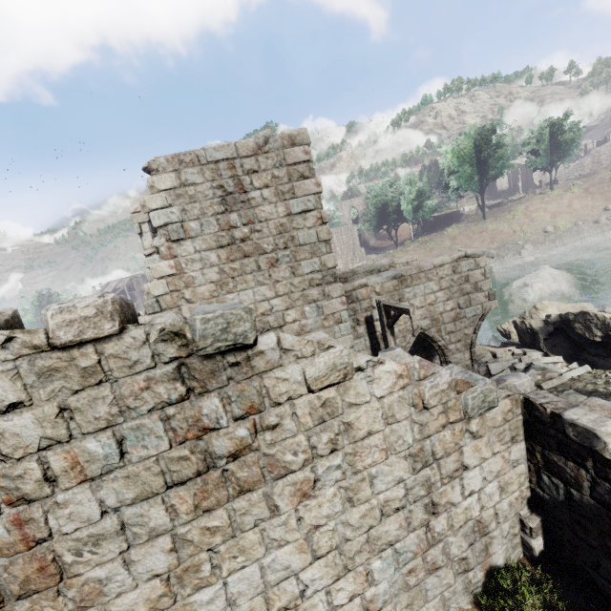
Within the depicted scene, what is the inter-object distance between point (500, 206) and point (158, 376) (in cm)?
5843

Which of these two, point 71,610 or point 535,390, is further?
point 535,390

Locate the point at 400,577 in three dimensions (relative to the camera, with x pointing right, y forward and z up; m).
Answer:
(1.50, 4.81, -4.28)

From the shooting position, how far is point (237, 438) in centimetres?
370

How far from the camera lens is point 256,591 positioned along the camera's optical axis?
398 cm

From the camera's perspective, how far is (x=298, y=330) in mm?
8898

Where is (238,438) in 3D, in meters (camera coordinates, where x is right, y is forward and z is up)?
(-0.82, 3.70, -1.61)

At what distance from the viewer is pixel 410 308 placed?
25.8 ft

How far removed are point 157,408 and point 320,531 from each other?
283cm

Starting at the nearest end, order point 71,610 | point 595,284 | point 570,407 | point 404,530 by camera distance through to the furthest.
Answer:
point 71,610 → point 404,530 → point 570,407 → point 595,284

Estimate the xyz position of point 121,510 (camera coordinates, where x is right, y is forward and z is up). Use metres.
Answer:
(-2.02, 3.36, -2.25)

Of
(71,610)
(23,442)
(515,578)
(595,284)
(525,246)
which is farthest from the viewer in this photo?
(525,246)

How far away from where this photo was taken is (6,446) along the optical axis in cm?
297

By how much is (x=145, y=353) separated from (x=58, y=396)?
34.9 inches

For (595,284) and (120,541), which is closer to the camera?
(120,541)

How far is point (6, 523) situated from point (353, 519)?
13.2 ft

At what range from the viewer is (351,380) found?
13.7 ft

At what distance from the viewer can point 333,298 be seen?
29.2 ft

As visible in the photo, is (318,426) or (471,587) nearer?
(318,426)

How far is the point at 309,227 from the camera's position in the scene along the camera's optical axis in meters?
8.48

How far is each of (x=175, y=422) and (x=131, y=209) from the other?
34.1 feet

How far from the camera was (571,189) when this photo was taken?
3984 centimetres

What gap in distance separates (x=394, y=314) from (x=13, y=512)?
26.1 feet
